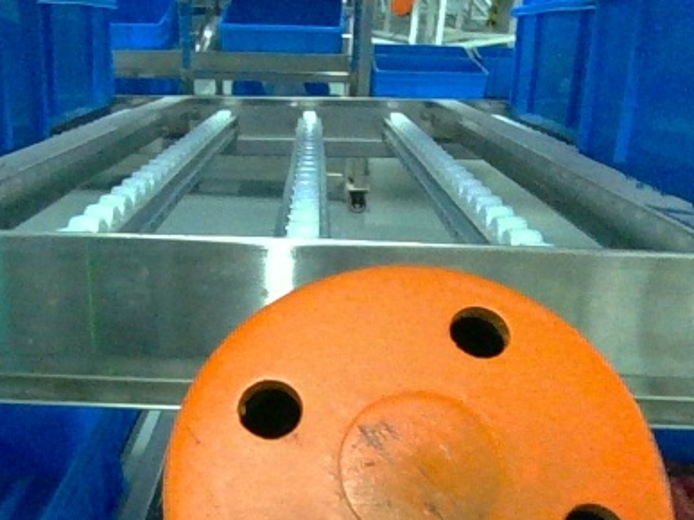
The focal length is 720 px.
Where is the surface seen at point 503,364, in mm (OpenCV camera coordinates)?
(14, 10, 68)

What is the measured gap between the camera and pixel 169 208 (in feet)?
2.150

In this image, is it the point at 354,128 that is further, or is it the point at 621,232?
the point at 354,128

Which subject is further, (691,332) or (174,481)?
(691,332)

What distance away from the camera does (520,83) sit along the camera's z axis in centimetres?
118.4

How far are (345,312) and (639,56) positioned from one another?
26.43 inches

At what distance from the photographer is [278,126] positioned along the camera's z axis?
1244 millimetres

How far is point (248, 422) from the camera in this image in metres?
0.067

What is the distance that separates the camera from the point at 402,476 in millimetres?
63

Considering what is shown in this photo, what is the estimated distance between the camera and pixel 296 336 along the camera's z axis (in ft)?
0.224

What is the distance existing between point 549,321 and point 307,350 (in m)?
0.024

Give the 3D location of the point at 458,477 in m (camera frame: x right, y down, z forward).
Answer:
(0.010, 0.019, 0.063)

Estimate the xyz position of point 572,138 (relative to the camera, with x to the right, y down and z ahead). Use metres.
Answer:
(0.272, -0.144, 0.925)

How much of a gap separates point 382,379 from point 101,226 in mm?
452

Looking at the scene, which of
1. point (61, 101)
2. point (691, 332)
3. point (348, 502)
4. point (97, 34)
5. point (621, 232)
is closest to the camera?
point (348, 502)

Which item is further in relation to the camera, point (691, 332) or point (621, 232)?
point (621, 232)

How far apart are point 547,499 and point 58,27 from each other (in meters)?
0.984

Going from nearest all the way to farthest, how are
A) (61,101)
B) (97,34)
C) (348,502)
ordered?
(348,502) < (61,101) < (97,34)

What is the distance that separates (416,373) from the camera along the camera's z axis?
6.6 cm

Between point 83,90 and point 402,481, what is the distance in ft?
3.560

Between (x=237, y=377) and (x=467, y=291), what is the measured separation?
2.4 cm

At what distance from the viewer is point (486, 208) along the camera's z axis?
587mm

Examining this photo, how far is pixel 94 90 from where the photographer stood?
109.5 centimetres
